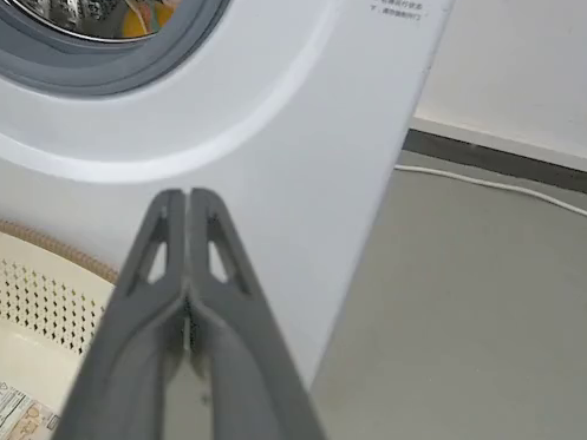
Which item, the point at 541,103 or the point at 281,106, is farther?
the point at 541,103

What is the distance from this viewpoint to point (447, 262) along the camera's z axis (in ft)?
2.88

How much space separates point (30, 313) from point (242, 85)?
0.39 meters

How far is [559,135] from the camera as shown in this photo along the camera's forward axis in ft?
3.23

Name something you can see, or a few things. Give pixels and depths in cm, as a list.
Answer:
- machine [154,109]: 46.6 cm

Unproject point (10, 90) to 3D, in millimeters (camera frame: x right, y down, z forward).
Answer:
(-259, -119, 489)

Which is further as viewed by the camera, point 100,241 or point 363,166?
point 100,241

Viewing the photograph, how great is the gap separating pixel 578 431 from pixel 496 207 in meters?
0.37

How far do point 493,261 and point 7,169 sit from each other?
67.3 centimetres

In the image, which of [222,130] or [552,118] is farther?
[552,118]

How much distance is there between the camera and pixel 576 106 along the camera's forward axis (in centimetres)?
94.8

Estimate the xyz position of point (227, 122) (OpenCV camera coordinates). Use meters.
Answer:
(-0.052, -0.078, 0.455)

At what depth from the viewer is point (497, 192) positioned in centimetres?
101.4

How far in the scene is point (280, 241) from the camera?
50.0 centimetres

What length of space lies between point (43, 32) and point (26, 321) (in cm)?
33.1

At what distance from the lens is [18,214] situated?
1.867 ft

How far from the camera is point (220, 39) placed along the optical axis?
1.357ft

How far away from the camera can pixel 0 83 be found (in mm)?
486
